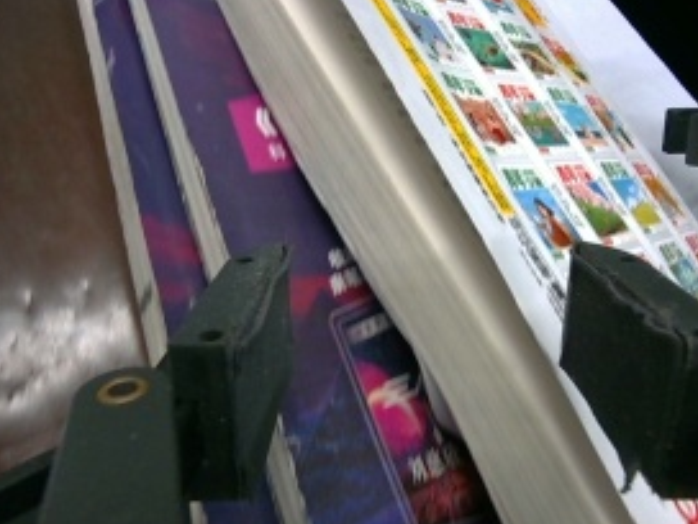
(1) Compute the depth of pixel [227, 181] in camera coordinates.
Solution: Pixel [227, 181] sits about 156 mm away.
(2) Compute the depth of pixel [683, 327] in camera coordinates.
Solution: Pixel [683, 327] sits about 71 mm away.
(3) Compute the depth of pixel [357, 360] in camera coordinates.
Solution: Pixel [357, 360] sits about 147 mm away.
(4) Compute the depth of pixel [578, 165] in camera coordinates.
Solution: Pixel [578, 165] sits about 194 mm away.
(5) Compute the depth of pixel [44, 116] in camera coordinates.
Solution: Pixel [44, 116] sits about 150 mm away.
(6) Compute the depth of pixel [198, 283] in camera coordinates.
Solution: Pixel [198, 283] sits about 142 mm away.
